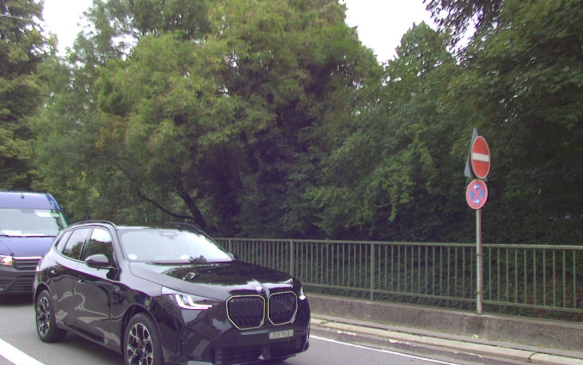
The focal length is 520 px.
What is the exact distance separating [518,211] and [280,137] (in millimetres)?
7664

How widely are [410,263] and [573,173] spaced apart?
16.0 feet

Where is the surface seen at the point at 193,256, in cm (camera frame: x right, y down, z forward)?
(-130, 95, 675)

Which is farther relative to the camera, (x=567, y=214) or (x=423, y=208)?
(x=423, y=208)

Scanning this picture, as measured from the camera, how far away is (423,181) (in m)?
14.6

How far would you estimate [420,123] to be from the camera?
543 inches

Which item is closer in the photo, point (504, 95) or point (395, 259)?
point (504, 95)

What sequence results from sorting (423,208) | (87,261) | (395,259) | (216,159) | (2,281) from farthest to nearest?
(216,159) > (395,259) > (423,208) > (2,281) > (87,261)

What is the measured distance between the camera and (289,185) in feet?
56.1

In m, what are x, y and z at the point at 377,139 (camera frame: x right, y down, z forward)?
(2.35, -1.12, 14.45)

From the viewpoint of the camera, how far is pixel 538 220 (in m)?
13.0

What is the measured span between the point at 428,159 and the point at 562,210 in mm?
3432

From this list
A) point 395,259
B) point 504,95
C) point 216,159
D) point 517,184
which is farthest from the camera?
point 216,159

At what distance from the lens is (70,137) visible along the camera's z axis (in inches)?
879

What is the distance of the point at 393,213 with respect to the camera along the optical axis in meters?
15.4

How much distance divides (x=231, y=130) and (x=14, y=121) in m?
29.8

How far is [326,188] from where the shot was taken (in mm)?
16198

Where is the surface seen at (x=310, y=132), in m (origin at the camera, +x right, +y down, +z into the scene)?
(0.64, -1.68, 18.39)

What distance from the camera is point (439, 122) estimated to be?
576 inches

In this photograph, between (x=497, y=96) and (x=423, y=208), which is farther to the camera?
(x=423, y=208)

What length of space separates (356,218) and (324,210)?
1.38 meters

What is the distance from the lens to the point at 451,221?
568 inches

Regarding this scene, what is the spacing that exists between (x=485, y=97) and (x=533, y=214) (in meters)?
5.36
